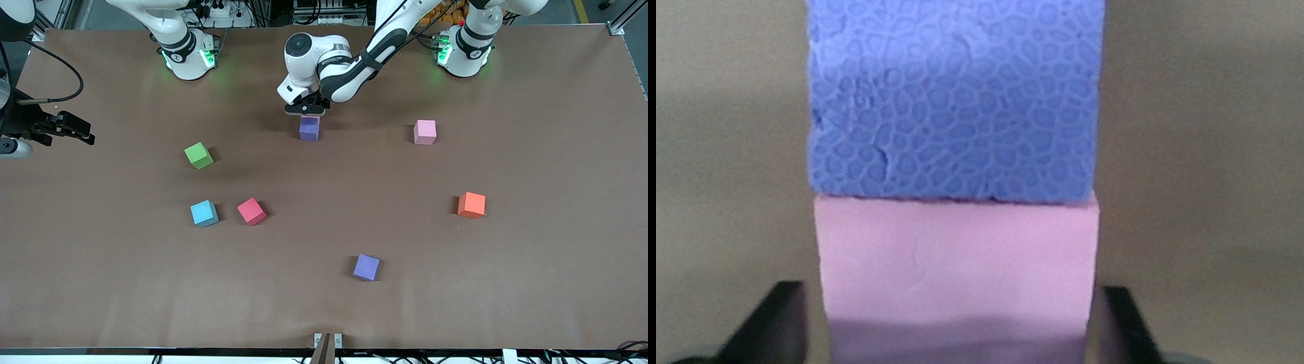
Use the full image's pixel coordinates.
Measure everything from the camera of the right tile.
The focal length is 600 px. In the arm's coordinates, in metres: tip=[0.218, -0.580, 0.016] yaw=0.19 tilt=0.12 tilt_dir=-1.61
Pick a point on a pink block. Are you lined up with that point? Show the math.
Pink block: pixel (955, 322)
Going straight down, the gripper lands at: (952, 323)
Offset right in the picture ≈ 0.004 m
Offset up in the picture ≈ 0.021 m
Picture right, in the arm's axes = (cos(yaw), sin(yaw)) = (cos(0.19), sin(0.19)) = (0.982, 0.189)
Picture up, in the arm's axes = (-sin(yaw), cos(yaw)) = (-0.189, 0.982)
Move = offset right * picture right + offset up * picture up = 0.004 * (0.982, 0.189) + 0.021 * (-0.189, 0.982) = (0.000, 0.021) m
Target = tip + move = (0.218, -0.580) + (0.000, 0.021) = (0.218, -0.559) m
Distance to move = sqrt(0.000^2 + 0.021^2) = 0.021 m
Lined up (within 0.02 m)? 0.021 >= 0.02, so no
